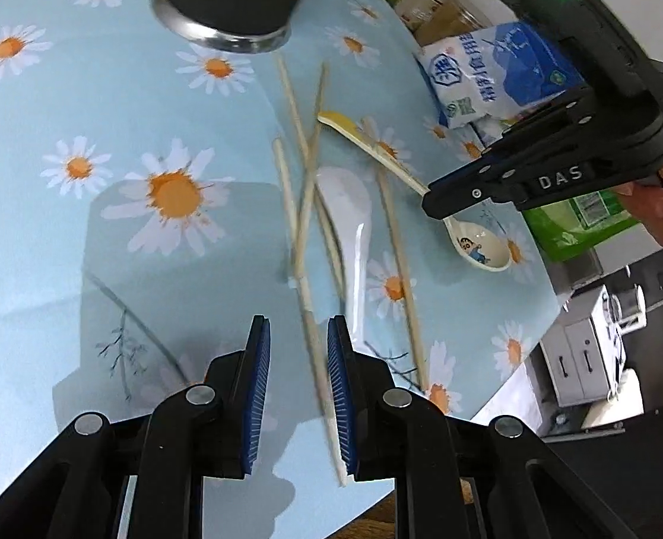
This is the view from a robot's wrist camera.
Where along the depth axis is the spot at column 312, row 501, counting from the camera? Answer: 15.0 cm
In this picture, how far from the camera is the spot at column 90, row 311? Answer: 12.9 cm
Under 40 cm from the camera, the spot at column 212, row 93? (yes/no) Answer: yes
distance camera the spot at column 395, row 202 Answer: 24.6 cm
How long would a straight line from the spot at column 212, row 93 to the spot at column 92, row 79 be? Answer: 7.6 cm
